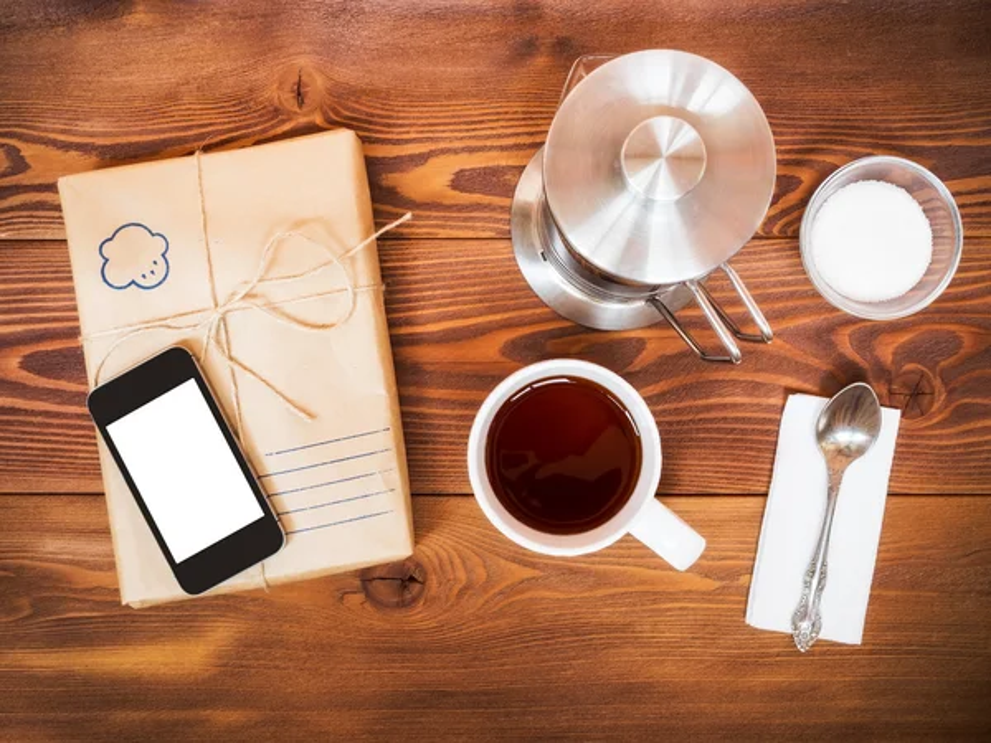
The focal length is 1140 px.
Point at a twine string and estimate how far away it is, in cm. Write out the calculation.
Location: (248, 302)
Opposite edges: (96, 369), (410, 217)
Size in pixels = √((410 - 96)² + (369 - 217)²) = 349 px
Physical size ≈ 17.3 cm
Depth = focal length × physical size / size in pixels = 1140 × 17.3 / 349 = 56.5 cm
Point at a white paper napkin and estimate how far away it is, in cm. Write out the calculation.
Location: (806, 520)
Opposite edges: (790, 633), (823, 398)
Size in pixels = √((823 - 790)² + (633 - 398)²) = 237 px
Physical size ≈ 12.6 cm
Depth = focal length × physical size / size in pixels = 1140 × 12.6 / 237 = 60.6 cm
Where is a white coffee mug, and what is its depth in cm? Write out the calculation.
Location: (635, 509)
Opposite edges: (486, 400), (697, 558)
Size in pixels = √((697 - 486)² + (558 - 400)²) = 264 px
Physical size ≈ 12.9 cm
Depth = focal length × physical size / size in pixels = 1140 × 12.9 / 264 = 55.7 cm
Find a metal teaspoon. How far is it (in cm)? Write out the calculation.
Location: (838, 451)
Opposite edges: (801, 649), (858, 382)
Size in pixels = √((858 - 801)² + (649 - 382)²) = 273 px
Physical size ≈ 14.4 cm
Depth = focal length × physical size / size in pixels = 1140 × 14.4 / 273 = 60.1 cm
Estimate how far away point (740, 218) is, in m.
0.493
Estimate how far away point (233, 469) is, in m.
0.568
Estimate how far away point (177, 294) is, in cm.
56.6
